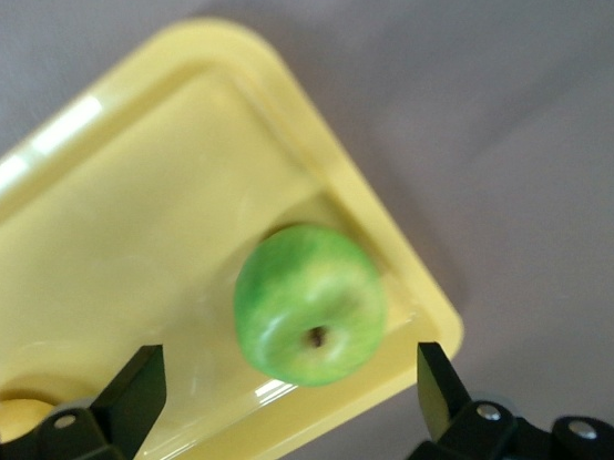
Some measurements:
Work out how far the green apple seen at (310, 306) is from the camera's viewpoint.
Approx. 207 millimeters
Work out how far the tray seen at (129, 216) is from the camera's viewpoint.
Approx. 237 millimeters
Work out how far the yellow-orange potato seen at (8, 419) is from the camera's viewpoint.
Approx. 269 millimeters
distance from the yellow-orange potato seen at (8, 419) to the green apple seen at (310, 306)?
Approx. 221 millimeters
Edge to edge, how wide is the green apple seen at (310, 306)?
Approx. 80 millimeters
